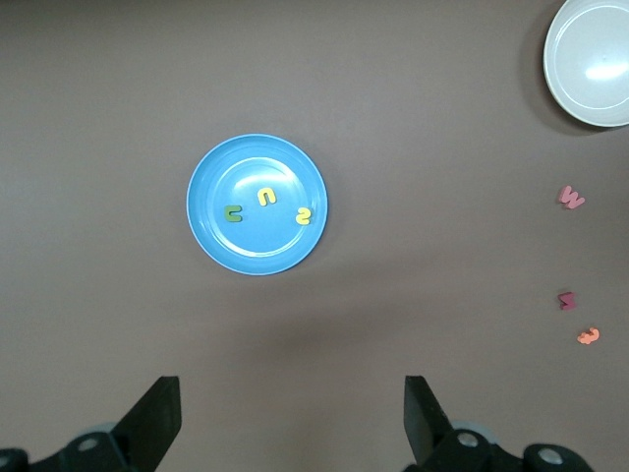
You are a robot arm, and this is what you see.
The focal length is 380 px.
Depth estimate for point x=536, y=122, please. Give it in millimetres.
Looks like 551 millimetres.
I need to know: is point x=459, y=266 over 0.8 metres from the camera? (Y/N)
N
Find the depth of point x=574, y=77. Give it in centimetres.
It's about 54.2 centimetres away.
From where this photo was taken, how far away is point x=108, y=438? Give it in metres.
Somewhere near 0.108 metres.
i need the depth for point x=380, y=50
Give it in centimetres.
Around 53.4 centimetres.
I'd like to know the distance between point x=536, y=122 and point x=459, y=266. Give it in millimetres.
Close to 238 millimetres.
